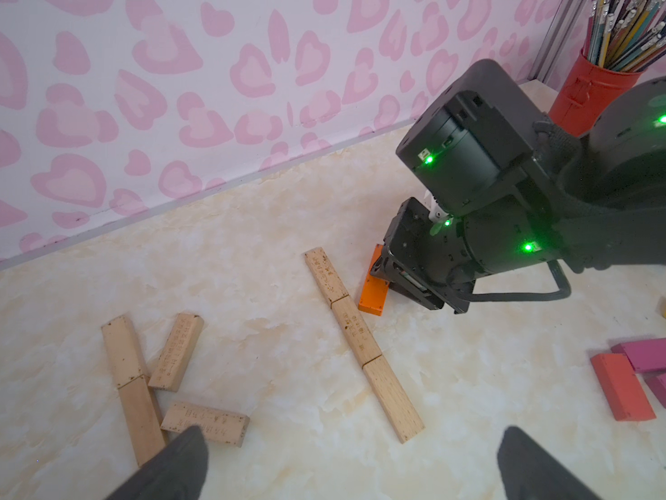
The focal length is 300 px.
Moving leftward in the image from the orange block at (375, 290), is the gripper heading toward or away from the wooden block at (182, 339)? toward
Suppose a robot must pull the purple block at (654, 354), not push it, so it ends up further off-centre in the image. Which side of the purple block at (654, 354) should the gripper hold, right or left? right
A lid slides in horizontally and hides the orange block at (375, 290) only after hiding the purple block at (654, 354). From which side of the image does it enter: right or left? right
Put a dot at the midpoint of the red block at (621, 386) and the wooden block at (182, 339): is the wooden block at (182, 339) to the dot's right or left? left
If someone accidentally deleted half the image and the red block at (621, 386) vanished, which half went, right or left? right
